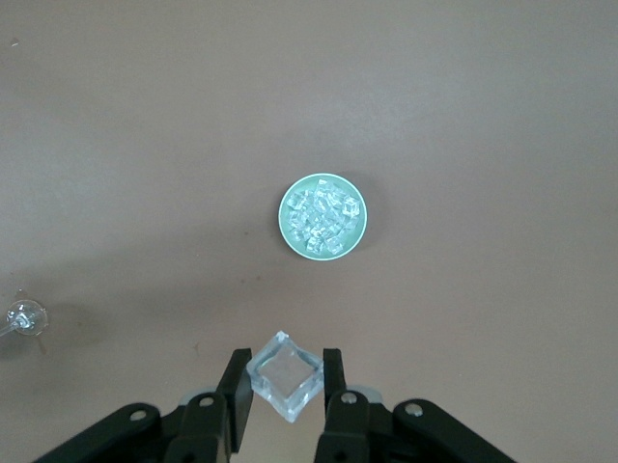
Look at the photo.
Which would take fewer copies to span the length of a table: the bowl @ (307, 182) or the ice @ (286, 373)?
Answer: the bowl
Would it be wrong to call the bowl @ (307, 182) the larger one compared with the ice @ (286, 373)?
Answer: no
